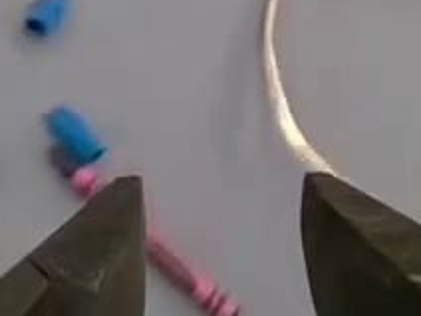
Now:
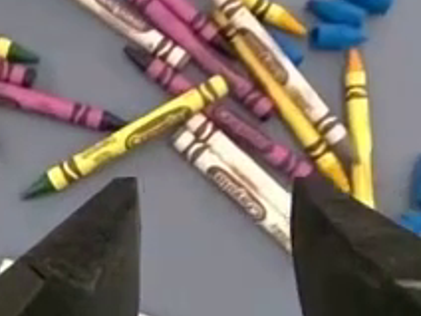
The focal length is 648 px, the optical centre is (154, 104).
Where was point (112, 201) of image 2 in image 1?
on the gripper
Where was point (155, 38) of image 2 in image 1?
out of view
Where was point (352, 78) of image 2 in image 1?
out of view
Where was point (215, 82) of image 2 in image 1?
out of view
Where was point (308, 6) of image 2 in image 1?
out of view
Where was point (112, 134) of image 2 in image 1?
out of view
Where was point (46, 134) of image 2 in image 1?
out of view
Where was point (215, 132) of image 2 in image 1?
out of view
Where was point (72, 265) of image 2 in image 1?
on the gripper
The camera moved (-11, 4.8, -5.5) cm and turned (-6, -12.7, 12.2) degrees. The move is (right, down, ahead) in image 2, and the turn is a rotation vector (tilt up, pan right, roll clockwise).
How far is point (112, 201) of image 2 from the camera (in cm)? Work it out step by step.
Same point in image 1: it moves with the camera, so can't triangulate
Depth by eye ≈ 9.1 cm
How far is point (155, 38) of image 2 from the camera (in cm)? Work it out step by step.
Same point in image 1: out of view, so can't triangulate
Depth by eye ≈ 26.4 cm
